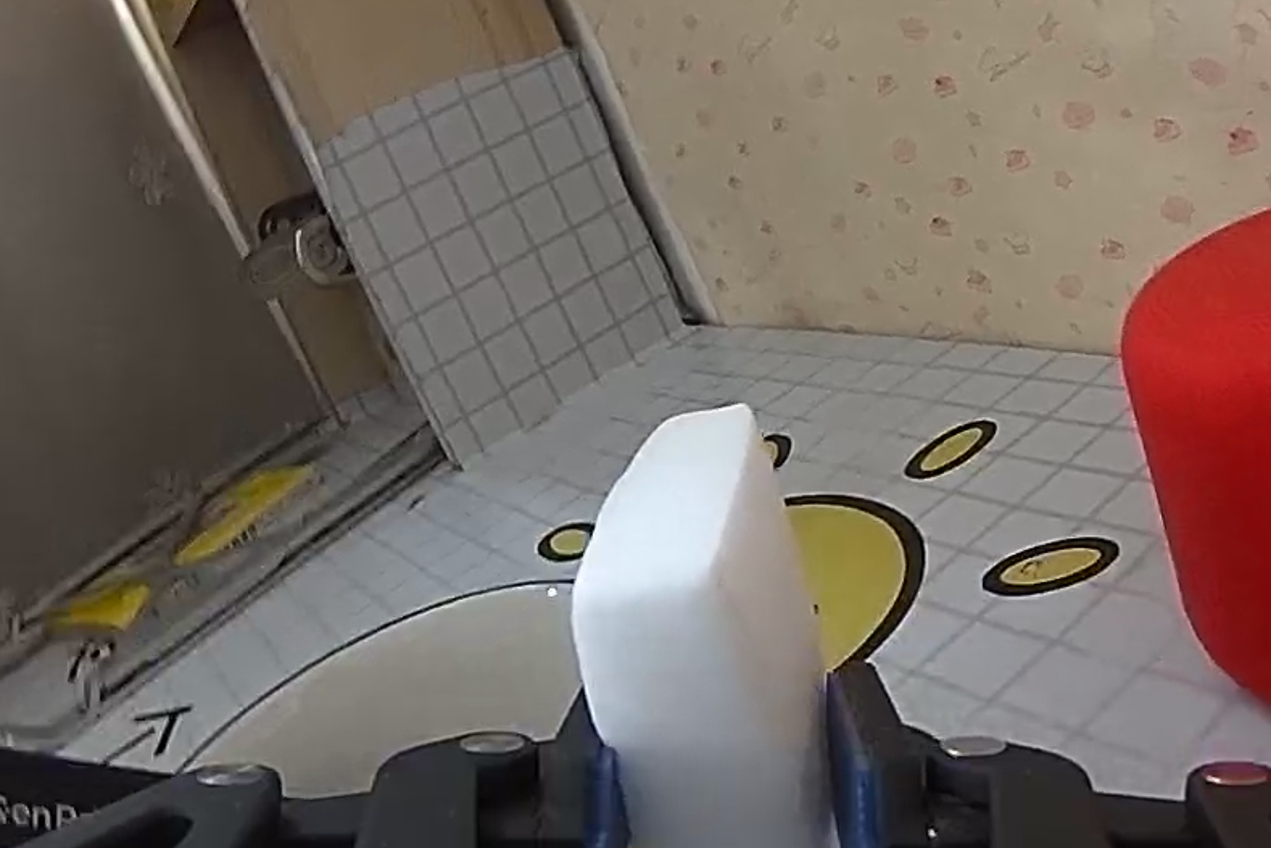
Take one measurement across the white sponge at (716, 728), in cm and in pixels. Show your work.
Real size ≈ 2.1 cm
Edges: (613, 750), (823, 707)
Size in pixels = √((823 − 613)² + (750 − 707)²) = 214 px
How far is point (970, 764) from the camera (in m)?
0.096
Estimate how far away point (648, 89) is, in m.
0.515
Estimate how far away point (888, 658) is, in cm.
28.4
